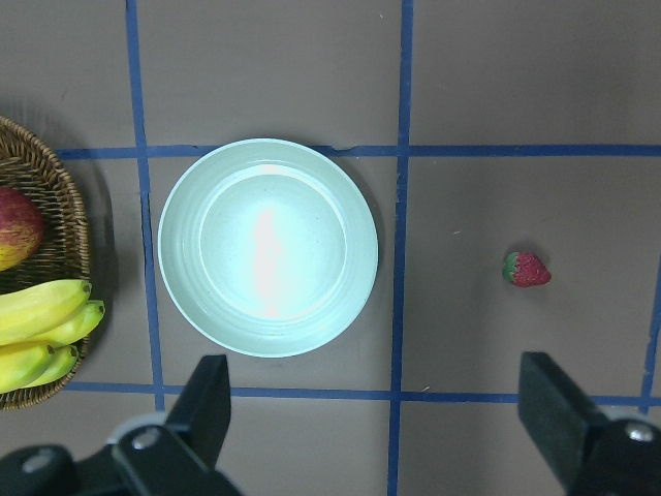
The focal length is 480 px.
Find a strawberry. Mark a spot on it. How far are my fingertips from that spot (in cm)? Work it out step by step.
Where the fingertips would meet: at (373, 364), depth ≈ 15.9 cm
Strawberry: at (524, 269), depth ≈ 41.4 cm
Forward = object depth - fingertip depth = 41.4 - 15.9 = 25.5 cm
Right of the fingertips ≈ 14.7 cm
Down from the fingertips ≈ -1.9 cm
Total distance = sqrt(forward^2 + right^2 + down^2) = sqrt(25.5^2 + 14.7^2 + (-1.9)^2) = 29.5 cm
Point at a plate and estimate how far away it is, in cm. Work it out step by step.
Location: (270, 250)
Opposite edges: (158, 248), (377, 248)
Apparent span = 377 - 158 = 219 px
Real span ≈ 19.5 cm
Depth = focal length * real span / apparent span = 480 * 19.5 / 219 = 42.7 cm
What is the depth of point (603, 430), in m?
0.105
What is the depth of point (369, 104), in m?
0.420
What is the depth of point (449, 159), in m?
0.425
